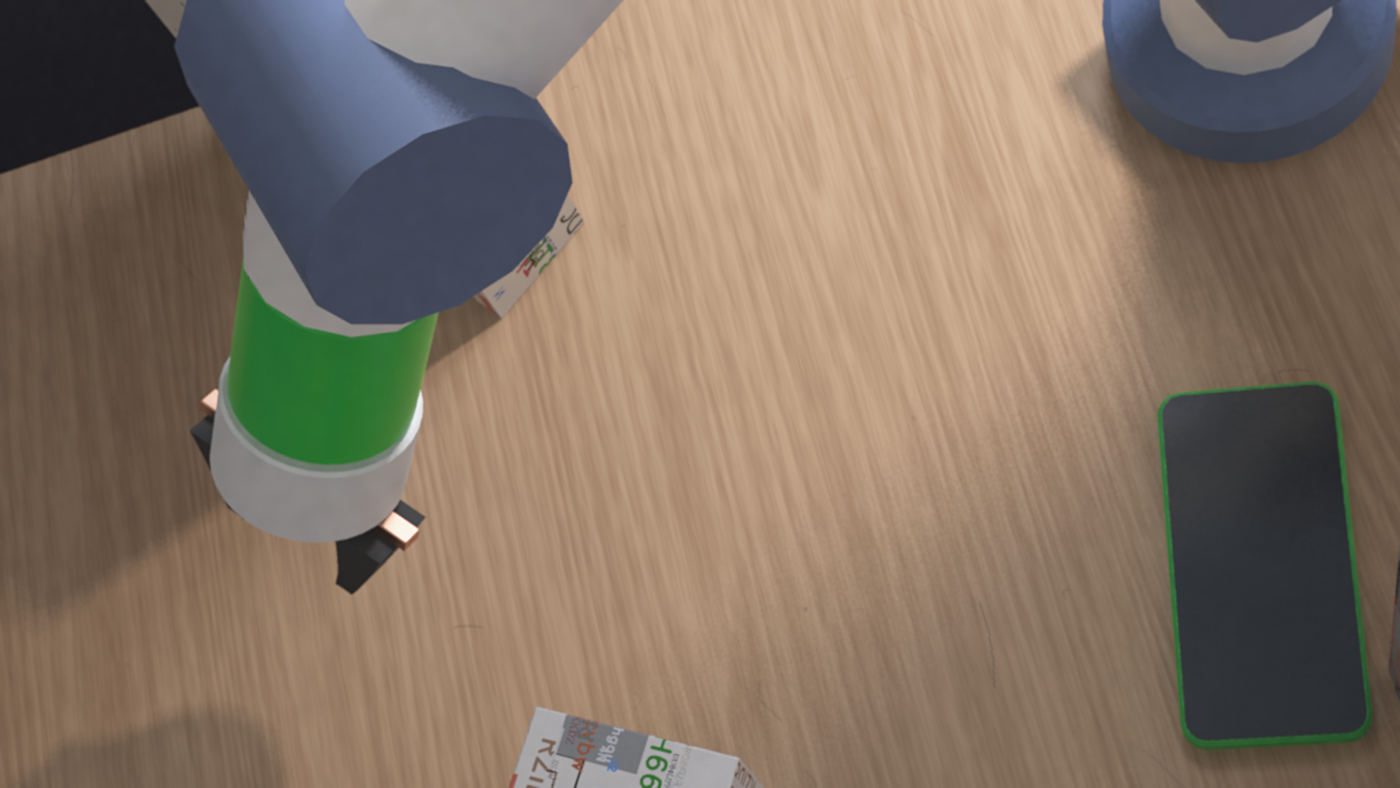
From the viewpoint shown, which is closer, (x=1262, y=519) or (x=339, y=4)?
(x=339, y=4)

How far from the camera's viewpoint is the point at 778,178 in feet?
3.548

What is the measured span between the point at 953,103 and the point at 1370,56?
0.184 metres

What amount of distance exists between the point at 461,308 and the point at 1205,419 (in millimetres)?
341

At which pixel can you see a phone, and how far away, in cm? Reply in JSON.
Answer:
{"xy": [1262, 568], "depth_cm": 94.9}

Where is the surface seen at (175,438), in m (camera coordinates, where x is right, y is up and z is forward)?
(-0.243, -0.021, 1.102)

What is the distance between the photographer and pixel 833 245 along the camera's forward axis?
3.482 ft

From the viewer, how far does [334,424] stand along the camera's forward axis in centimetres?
84.6

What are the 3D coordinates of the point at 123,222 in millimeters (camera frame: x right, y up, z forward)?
(-281, 83, 1157)

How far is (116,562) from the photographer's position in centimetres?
108.3

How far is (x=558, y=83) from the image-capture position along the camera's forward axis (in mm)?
1130

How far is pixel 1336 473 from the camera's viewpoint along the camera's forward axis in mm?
957

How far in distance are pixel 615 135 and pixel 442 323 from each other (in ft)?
0.393

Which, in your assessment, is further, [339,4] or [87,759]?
[87,759]

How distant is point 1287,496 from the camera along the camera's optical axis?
95.8 centimetres

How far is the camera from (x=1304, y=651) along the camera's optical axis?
0.932 meters

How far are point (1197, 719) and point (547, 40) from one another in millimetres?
391

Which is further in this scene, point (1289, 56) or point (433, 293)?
point (1289, 56)
